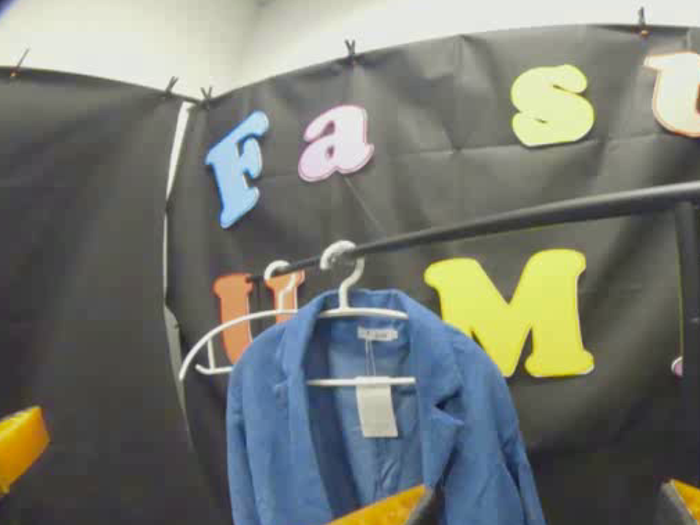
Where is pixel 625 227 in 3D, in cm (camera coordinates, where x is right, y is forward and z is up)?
(57.6, 81.5, 10.0)

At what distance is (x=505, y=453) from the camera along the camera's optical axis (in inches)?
18.94

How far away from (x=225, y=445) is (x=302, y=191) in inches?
33.19

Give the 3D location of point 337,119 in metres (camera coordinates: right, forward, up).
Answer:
(-0.066, 1.205, 0.444)

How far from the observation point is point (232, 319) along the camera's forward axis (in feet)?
4.189

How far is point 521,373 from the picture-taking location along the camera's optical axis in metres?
0.873

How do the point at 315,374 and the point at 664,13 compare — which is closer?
the point at 315,374

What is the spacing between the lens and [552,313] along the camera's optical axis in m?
0.852

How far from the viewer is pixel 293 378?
0.569 meters

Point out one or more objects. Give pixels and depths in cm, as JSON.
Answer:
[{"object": "jacket", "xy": [391, 460], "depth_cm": 56.7}, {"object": "black upright post", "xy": [692, 337], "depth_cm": 19.7}, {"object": "rail", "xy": [556, 212], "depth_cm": 29.8}]

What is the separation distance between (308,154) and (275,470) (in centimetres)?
92.2

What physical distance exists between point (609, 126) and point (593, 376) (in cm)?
66.9

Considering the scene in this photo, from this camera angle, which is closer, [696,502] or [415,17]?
[696,502]

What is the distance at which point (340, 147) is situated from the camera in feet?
3.882

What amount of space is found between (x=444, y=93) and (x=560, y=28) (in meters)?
0.378

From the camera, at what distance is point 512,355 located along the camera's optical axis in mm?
881

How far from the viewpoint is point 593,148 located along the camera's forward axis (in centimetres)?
88.8

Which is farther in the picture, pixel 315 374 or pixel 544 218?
pixel 315 374
